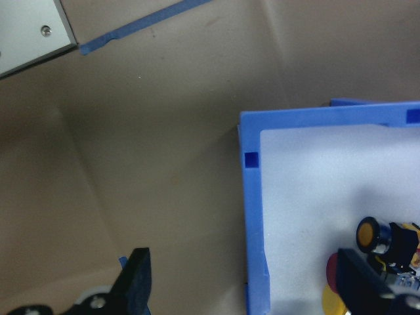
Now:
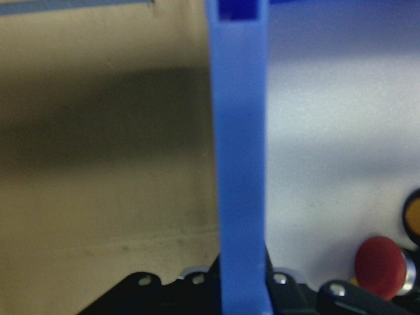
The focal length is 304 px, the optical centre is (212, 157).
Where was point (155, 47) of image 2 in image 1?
out of view
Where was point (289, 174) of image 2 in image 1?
out of view
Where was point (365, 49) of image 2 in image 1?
out of view
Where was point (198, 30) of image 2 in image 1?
out of view
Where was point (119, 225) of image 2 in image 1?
out of view
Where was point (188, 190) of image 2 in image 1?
out of view
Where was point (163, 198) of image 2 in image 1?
out of view
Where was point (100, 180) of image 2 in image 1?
out of view
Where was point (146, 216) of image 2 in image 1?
out of view
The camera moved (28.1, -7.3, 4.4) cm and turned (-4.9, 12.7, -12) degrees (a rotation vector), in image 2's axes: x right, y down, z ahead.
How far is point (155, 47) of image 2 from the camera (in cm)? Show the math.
Match in image 1: out of view, so can't triangulate
Depth ≈ 26.9 cm
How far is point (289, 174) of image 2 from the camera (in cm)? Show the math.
Match in image 1: out of view, so can't triangulate
Depth ≈ 30.9 cm
